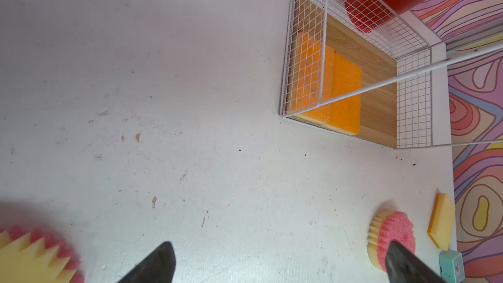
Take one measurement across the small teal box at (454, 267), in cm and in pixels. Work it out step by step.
Actual size ~ 6.1 cm
Endpoints: (440, 269), (463, 266)
Size in pixels = sqrt((463 - 440)**2 + (269 - 266)**2) = 23 px
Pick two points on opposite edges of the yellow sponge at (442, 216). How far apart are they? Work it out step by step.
Actual size ~ 12.2 cm
Endpoints: (436, 246), (447, 196)
Size in pixels = sqrt((447 - 436)**2 + (246 - 196)**2) = 51 px
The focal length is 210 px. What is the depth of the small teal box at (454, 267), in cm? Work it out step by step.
Depth = focal length * actual size / size in pixels = 210 * 6.1 / 23 = 55.7 cm
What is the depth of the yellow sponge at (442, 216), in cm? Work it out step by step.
Depth = focal length * actual size / size in pixels = 210 * 12.2 / 51 = 50.2 cm
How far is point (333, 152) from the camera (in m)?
0.371
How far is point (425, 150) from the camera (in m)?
0.561
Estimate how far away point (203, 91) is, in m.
0.259
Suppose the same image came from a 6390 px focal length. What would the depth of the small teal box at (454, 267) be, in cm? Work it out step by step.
Depth = focal length * actual size / size in pixels = 6390 * 6.1 / 23 = 1694.7 cm
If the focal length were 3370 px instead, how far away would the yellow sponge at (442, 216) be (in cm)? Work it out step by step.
Depth = focal length * actual size / size in pixels = 3370 * 12.2 / 51 = 806.2 cm
